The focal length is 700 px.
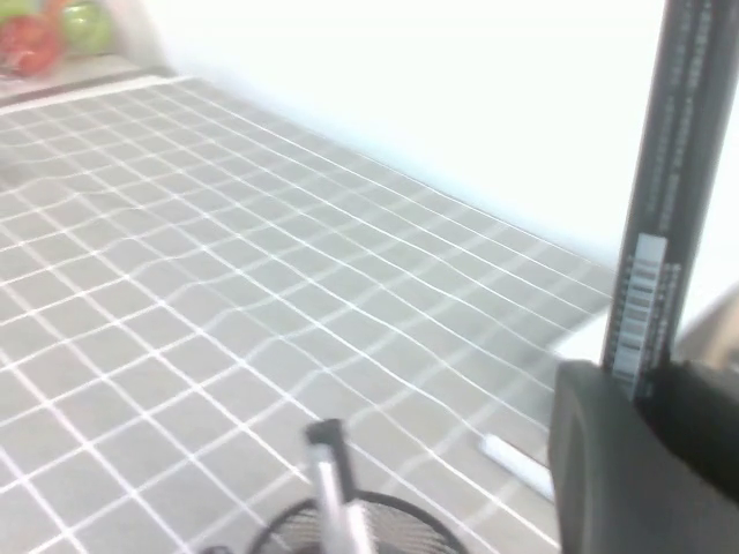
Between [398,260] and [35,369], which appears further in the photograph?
[398,260]

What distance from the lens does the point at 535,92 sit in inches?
25.38

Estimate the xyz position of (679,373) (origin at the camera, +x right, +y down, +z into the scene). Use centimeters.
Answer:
(4.8, 1.3, 10.6)

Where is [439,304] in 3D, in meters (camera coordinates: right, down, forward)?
(0.067, 0.016, 0.589)

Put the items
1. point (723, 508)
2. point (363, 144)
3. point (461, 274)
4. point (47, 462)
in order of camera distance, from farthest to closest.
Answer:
point (363, 144) > point (461, 274) > point (47, 462) > point (723, 508)

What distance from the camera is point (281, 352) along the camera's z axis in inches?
20.38

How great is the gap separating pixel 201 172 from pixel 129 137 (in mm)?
136

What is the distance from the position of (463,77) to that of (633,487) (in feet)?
2.188

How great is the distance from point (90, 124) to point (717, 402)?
0.899m

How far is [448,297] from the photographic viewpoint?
0.599m

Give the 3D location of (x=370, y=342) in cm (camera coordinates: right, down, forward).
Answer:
(0.8, 4.4, 53.6)

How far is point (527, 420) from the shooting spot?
476 millimetres

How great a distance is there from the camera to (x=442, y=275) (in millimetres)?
630

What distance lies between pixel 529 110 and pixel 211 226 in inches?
12.63

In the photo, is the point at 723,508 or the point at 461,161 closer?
the point at 723,508

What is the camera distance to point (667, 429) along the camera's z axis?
100mm

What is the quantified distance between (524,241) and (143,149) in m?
0.451

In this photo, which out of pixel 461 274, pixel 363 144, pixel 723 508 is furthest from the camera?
pixel 363 144

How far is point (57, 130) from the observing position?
2.796 feet

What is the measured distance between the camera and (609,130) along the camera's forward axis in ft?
2.002

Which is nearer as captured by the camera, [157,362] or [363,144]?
[157,362]

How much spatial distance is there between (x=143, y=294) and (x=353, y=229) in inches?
8.59

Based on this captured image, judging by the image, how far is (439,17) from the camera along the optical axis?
0.684m
